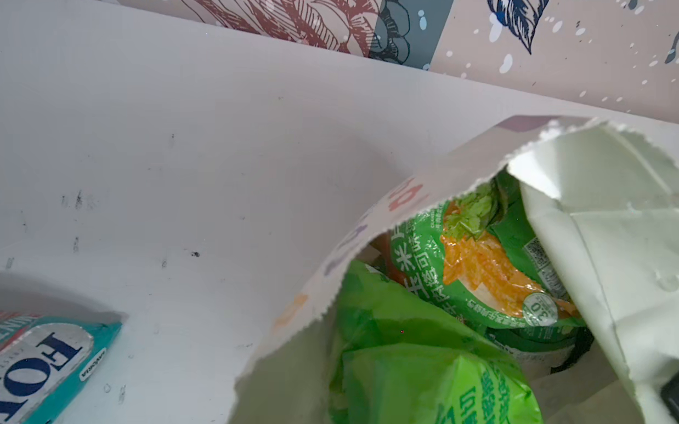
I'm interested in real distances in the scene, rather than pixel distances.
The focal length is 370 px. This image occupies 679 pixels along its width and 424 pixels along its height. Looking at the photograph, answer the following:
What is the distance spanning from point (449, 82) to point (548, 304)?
0.394 meters

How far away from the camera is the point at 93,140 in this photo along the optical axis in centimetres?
37.8

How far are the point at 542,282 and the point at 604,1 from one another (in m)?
0.456

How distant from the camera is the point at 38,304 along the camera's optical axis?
1.028ft

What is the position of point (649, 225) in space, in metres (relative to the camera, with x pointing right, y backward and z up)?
(0.101, -0.105, -0.004)

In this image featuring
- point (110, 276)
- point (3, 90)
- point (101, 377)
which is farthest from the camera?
point (3, 90)

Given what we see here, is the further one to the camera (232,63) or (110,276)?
(232,63)

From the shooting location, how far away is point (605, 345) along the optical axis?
132 millimetres

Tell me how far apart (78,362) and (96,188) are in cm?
14.6

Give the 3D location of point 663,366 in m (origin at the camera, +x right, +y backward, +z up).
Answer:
(0.123, -0.117, -0.055)

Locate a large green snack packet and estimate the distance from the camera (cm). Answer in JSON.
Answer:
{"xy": [451, 413], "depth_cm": 8.8}

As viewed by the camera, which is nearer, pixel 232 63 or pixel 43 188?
pixel 43 188

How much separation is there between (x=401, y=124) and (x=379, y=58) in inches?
4.36

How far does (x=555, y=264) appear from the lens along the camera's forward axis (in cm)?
14.0

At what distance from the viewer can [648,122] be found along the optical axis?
58.0 centimetres

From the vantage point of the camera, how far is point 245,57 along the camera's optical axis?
45.6 centimetres

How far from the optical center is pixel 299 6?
18.28 inches

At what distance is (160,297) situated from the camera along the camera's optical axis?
32.8 centimetres
